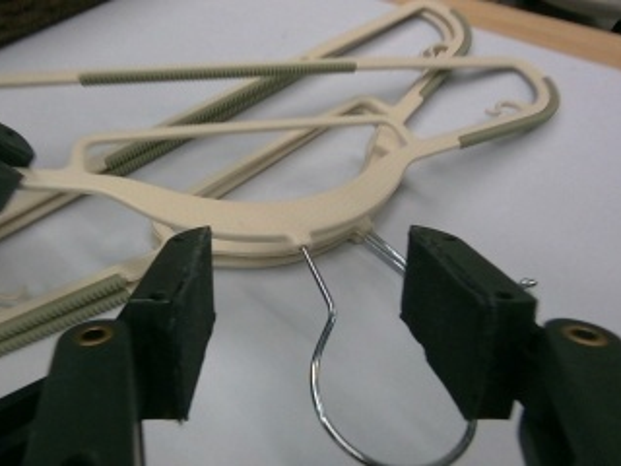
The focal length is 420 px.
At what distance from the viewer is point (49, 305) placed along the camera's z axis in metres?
0.169

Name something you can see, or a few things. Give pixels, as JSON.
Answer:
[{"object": "wire hook", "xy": [325, 344]}]

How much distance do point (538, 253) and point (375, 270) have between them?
0.249ft

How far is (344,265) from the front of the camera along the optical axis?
19.8cm

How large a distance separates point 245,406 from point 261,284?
0.054m

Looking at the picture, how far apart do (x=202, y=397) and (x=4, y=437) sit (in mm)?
104

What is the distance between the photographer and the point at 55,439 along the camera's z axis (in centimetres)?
4.7

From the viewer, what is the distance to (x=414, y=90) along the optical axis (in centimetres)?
27.7

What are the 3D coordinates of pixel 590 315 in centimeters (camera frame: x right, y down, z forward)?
(11.5, 3.4, 18.4)

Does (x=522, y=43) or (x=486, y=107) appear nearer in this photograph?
(x=486, y=107)

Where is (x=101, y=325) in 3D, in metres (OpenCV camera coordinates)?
(-0.035, 0.016, 0.068)

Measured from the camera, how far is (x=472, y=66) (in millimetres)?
295

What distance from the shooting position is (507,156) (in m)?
0.245

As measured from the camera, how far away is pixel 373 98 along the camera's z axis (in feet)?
0.886

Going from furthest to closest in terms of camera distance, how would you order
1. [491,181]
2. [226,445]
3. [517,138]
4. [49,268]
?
[517,138], [491,181], [49,268], [226,445]

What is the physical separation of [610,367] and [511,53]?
12.00 inches

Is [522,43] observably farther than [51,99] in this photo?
Yes

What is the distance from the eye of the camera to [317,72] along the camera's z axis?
0.911 ft
